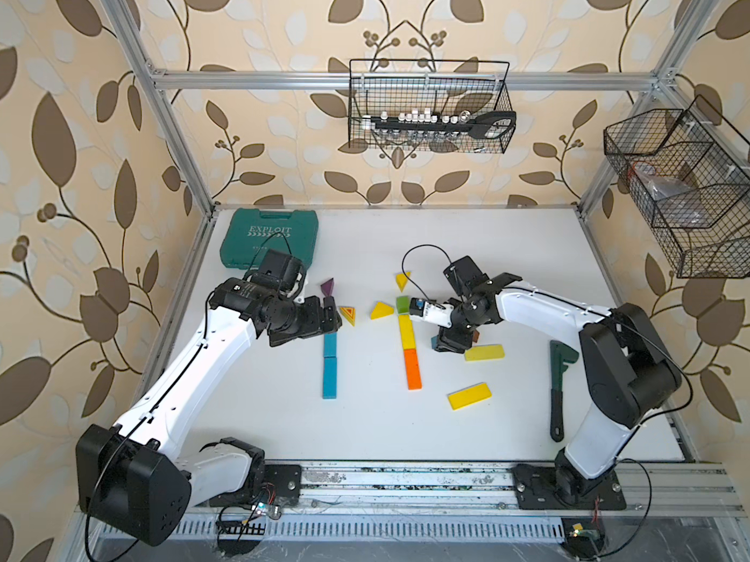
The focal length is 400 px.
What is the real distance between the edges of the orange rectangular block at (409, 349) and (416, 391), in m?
0.094
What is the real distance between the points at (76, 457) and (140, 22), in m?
0.861
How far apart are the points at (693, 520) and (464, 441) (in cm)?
44.2
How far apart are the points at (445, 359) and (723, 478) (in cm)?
56.7
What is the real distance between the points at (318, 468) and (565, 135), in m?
1.013
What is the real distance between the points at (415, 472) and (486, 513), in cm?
14.3
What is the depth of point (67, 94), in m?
0.718
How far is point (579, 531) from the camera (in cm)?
72.2
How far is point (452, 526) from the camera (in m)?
0.717
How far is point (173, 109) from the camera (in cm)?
101.8
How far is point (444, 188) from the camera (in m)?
1.209
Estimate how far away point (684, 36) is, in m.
0.841
